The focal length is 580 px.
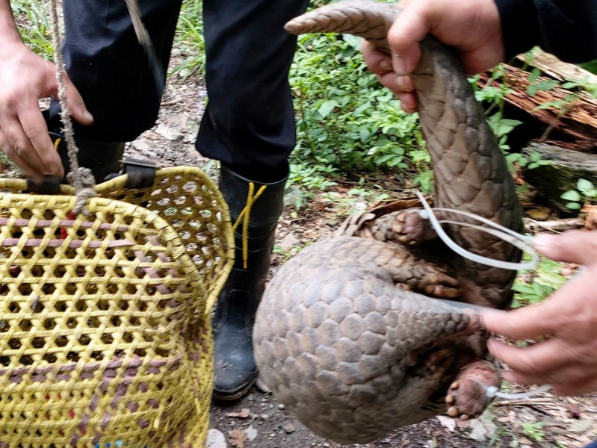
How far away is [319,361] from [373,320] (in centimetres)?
12

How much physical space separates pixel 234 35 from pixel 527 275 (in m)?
1.53

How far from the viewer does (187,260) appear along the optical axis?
4.24 ft

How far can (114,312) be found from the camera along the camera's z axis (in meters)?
1.22

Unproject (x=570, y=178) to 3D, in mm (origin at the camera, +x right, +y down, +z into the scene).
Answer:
(1241, -210, 2593)

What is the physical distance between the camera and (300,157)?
317 centimetres

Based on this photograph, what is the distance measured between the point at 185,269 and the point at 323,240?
0.31 metres

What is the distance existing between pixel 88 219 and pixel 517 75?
2400 millimetres

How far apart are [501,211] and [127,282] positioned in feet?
2.58

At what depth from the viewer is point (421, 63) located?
112 centimetres

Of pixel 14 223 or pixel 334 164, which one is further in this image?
pixel 334 164

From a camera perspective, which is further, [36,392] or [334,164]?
[334,164]

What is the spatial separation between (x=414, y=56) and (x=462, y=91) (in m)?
0.11

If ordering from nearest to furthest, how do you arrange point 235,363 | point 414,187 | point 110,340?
point 110,340 < point 235,363 < point 414,187

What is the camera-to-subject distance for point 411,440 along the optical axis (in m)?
1.91

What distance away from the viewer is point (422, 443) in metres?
1.90

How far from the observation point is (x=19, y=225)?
47.6 inches

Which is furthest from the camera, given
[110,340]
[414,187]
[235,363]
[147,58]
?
[414,187]

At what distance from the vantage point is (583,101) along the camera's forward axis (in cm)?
269

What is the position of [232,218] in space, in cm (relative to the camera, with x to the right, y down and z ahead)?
(-22, -2, 198)

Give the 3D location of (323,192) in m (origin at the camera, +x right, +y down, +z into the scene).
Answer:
(0.13, -0.16, 2.99)

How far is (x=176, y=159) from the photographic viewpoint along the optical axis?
327 cm

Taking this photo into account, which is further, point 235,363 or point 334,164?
point 334,164
